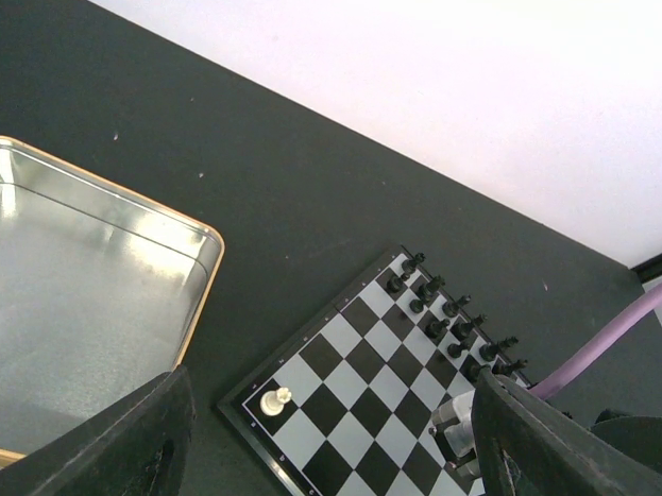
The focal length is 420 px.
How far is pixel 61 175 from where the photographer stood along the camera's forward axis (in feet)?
1.015

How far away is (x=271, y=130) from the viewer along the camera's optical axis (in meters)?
0.518

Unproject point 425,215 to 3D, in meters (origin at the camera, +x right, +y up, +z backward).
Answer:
(0.130, 0.045, -0.574)

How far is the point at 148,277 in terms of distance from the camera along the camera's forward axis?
0.337 metres

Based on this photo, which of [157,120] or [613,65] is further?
[613,65]

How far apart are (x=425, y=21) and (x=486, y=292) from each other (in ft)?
1.137

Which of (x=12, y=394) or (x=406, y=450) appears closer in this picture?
(x=12, y=394)

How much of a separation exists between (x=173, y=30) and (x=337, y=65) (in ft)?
0.697

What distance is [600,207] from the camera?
722 millimetres

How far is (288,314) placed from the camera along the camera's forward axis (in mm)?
384

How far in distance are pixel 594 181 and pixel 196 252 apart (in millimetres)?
645

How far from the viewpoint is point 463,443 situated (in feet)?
0.694

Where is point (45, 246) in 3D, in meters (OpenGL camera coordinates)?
(-0.216, 0.001, -0.312)

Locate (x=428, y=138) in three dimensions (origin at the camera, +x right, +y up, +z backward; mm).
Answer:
(148, 166, -633)

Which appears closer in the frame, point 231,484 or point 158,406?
point 158,406

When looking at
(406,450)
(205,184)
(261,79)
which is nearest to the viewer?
(406,450)

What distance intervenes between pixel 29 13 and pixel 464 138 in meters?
0.560

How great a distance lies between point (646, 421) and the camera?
14.5 centimetres

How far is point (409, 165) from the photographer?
62.7cm

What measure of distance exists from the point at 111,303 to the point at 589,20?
0.593 metres

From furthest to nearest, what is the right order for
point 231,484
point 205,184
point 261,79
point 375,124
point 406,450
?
1. point 375,124
2. point 261,79
3. point 205,184
4. point 406,450
5. point 231,484

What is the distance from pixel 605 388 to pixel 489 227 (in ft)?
0.886

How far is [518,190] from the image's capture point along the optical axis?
703mm
